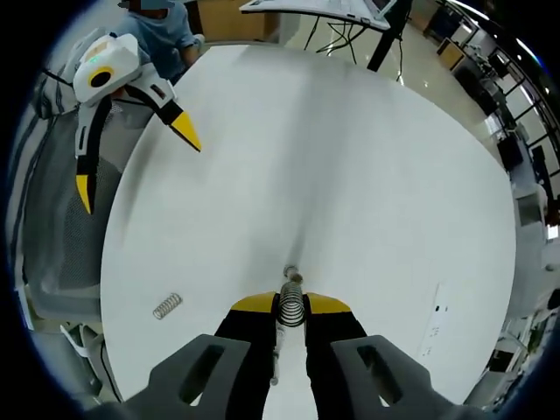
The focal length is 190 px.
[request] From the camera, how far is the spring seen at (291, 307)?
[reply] 0.096 m
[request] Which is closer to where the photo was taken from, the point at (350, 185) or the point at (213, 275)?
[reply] the point at (213, 275)
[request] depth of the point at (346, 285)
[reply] 0.212 m
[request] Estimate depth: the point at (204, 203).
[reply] 0.219 m
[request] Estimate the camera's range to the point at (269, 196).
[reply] 0.227 m
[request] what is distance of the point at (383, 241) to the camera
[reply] 0.227 m
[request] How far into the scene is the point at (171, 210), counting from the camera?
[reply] 0.214 m
